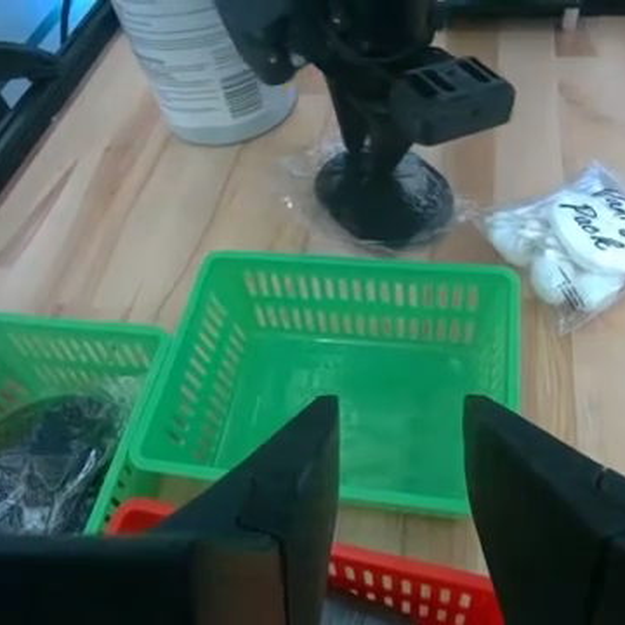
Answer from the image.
Projected onto the approach axis, the distance from the fingertips to the red basket @ x=436, y=592 comes to 5.5 cm.
Taken left-right from the claw, the red basket @ x=436, y=592 is located 1.7 cm to the right.
From the end effector fingertips to the green basket @ x=382, y=332 it is 19.1 cm.
